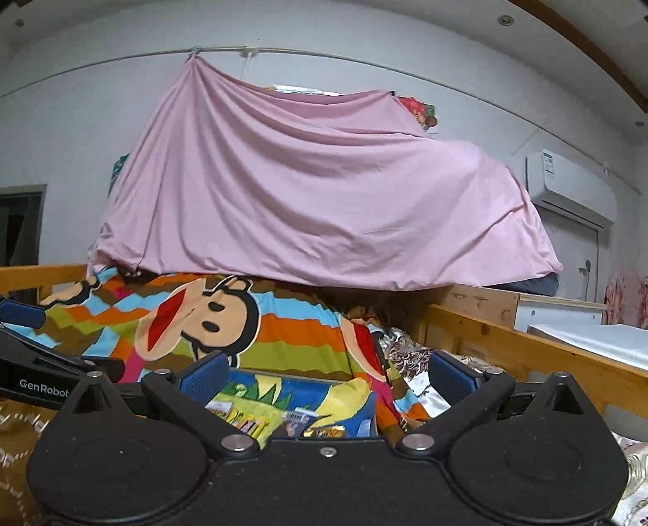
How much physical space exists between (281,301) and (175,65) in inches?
51.51

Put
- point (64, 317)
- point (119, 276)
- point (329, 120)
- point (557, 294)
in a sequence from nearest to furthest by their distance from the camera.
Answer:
point (64, 317)
point (557, 294)
point (119, 276)
point (329, 120)

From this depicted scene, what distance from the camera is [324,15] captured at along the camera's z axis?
1.275 meters

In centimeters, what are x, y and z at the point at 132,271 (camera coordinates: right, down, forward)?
(-65.0, 2.1, 90.6)

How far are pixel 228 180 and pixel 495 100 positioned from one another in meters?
1.506

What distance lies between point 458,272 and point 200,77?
1.298 m

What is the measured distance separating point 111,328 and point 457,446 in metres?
0.700

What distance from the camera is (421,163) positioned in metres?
0.882

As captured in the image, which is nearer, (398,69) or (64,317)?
(64,317)

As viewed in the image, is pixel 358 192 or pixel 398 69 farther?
pixel 398 69

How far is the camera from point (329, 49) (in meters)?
1.277

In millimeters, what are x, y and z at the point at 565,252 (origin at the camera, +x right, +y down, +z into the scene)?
(1446, -87, 1438)

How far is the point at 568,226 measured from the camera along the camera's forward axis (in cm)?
144.3

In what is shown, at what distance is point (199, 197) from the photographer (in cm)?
102.7

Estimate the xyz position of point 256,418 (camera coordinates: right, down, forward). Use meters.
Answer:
(-0.117, 0.264, 0.472)

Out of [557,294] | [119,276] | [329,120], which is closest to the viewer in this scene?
[557,294]

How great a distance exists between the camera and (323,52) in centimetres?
127.3

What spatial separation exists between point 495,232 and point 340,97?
2.915 ft

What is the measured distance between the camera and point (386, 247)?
0.863m

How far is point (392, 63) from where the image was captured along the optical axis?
1317 millimetres

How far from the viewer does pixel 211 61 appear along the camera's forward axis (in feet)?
3.952

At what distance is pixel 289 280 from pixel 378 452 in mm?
842

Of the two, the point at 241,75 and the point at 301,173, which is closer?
the point at 301,173
